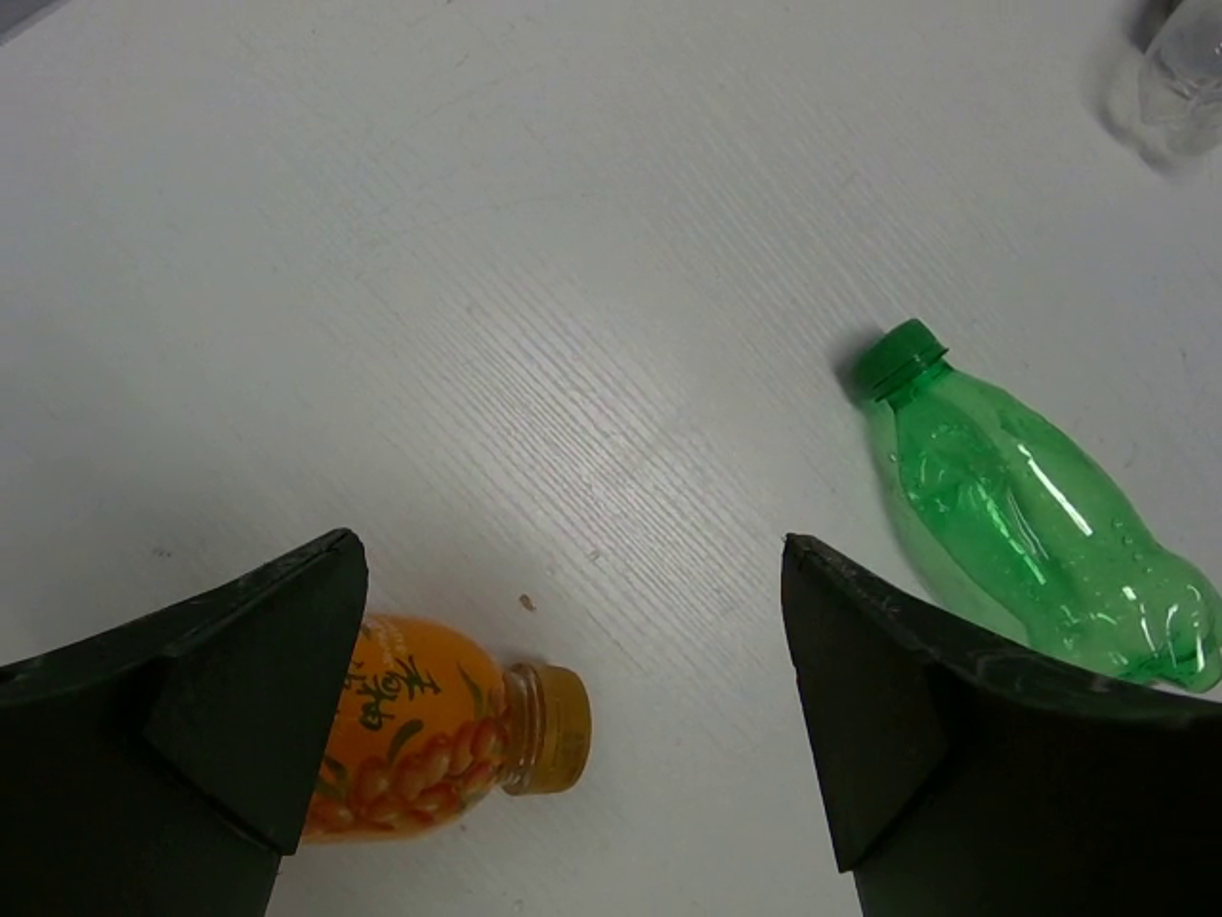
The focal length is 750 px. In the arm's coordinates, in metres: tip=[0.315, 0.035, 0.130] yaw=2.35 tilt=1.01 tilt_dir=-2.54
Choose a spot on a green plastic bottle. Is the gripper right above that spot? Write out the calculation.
Green plastic bottle: pixel (1020, 507)
Spot straight below the gripper: (491, 546)
Error right in the picture ≈ 0.184 m
Error up in the picture ≈ 0.015 m
Picture right, in the arm's axes = (cos(yaw), sin(yaw)) = (cos(2.35), sin(2.35)) = (-0.703, 0.711)
Picture up, in the arm's axes = (-sin(yaw), cos(yaw)) = (-0.711, -0.703)
Move = error right * picture right + error up * picture up = 0.184 * (-0.703, 0.711) + 0.015 * (-0.711, -0.703) = (-0.140, 0.120) m
New position = tip + move = (0.315, 0.035) + (-0.140, 0.120) = (0.175, 0.155) m
Length of the move = sqrt((-0.140)^2 + 0.120^2) = 0.184 m
Lined up (within 0.02 m)? 0.184 >= 0.02, so no
